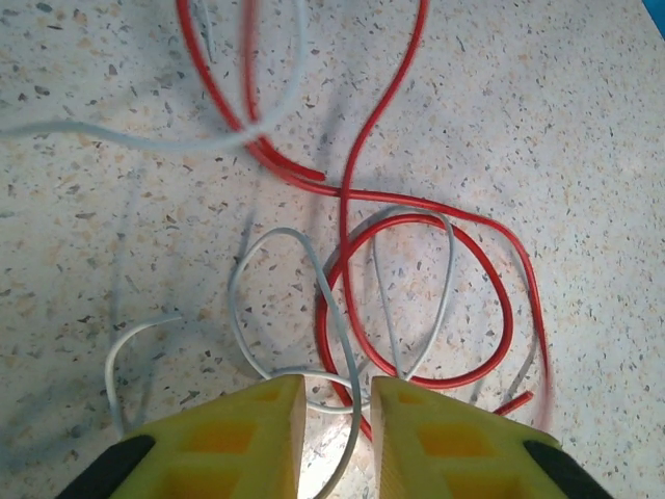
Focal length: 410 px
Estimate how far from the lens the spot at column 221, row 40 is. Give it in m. Somewhere near 0.132 m.
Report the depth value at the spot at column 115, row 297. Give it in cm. Around 10.6 cm.
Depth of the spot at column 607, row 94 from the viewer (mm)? It's roughly 242 mm from the lens.
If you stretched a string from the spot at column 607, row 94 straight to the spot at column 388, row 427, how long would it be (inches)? Around 10.4 in, point to point.
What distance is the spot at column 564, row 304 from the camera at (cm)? Somewhere near 18.9 cm.
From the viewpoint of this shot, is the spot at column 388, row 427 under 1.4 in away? No.
